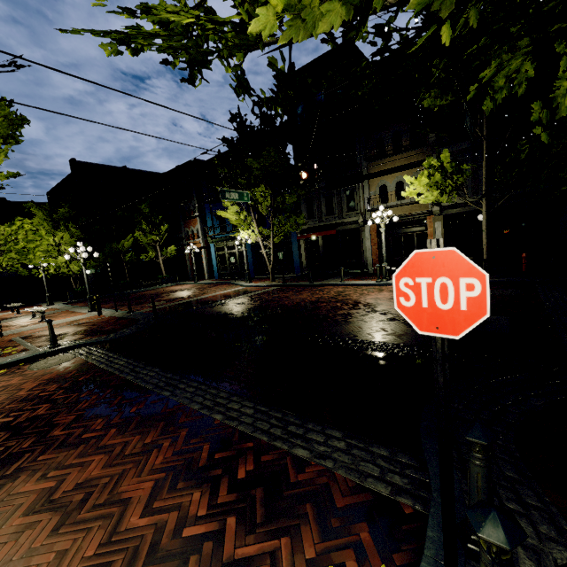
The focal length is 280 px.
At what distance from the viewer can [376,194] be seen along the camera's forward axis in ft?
58.8

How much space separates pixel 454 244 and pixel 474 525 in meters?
17.0

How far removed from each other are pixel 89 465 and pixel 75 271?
2302cm

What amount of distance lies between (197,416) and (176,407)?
52cm

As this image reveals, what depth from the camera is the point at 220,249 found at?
27.7 m

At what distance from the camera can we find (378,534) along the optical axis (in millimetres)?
2186

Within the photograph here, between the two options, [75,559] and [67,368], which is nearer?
[75,559]

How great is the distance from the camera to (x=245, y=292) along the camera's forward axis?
16641 mm

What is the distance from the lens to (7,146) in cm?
754

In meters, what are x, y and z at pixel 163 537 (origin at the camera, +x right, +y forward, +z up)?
(-1.00, 2.36, -2.11)

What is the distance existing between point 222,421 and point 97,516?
62.2 inches

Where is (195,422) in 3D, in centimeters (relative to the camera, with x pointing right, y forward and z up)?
(-124, 398, -195)

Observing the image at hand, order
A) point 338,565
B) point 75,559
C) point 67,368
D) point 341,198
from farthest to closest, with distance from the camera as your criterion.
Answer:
point 341,198, point 67,368, point 75,559, point 338,565

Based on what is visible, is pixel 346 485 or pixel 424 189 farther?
pixel 424 189

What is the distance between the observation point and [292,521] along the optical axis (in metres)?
2.37

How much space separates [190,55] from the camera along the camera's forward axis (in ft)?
7.99

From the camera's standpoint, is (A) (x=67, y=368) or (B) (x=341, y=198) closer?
(A) (x=67, y=368)

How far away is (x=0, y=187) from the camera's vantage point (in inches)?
324

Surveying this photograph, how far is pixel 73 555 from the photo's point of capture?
2.30 m

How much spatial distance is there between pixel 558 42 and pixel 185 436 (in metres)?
5.09

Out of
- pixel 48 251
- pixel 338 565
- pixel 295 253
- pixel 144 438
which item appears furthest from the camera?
pixel 295 253

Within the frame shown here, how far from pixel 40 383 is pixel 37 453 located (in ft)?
10.4

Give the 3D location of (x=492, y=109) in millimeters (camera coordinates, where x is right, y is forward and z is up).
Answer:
(10096, 13719, 8424)
